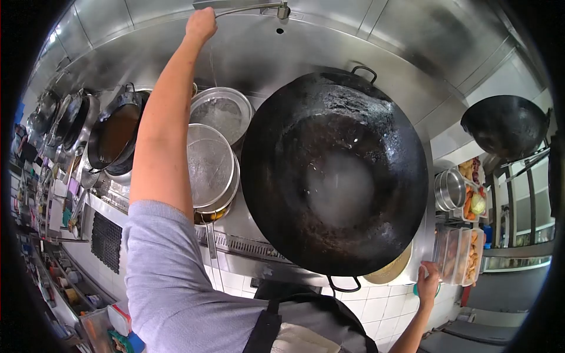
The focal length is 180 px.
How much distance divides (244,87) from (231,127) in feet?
1.08

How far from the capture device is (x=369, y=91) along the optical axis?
0.60 meters

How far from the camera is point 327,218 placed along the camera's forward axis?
2.075 feet

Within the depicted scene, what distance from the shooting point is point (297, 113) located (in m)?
0.62

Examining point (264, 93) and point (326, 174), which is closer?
point (326, 174)

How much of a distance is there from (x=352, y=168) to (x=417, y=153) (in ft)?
0.96

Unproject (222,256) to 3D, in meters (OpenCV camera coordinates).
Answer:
(-0.254, 0.316, 0.623)

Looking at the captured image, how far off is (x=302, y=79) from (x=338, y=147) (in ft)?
1.00

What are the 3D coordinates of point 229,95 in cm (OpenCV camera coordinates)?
(-24.7, -34.1, 68.9)

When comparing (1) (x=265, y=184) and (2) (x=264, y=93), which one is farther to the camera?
(2) (x=264, y=93)

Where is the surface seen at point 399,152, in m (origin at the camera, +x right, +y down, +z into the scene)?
(0.472, -0.098, 0.651)

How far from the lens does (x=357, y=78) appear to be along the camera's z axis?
572 millimetres

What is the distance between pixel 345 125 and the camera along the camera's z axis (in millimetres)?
687

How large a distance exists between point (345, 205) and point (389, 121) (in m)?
0.40

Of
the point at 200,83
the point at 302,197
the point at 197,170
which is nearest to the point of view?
the point at 197,170

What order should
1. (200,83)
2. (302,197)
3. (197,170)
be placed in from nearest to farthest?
1. (197,170)
2. (302,197)
3. (200,83)

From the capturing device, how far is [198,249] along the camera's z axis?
0.20 m

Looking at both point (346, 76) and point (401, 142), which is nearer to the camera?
point (346, 76)

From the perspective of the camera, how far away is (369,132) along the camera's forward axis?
27.37 inches

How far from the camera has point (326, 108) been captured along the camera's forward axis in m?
0.66

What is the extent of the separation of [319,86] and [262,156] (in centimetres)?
33.5

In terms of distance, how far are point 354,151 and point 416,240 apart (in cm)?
63.6

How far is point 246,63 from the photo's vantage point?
76.7 centimetres
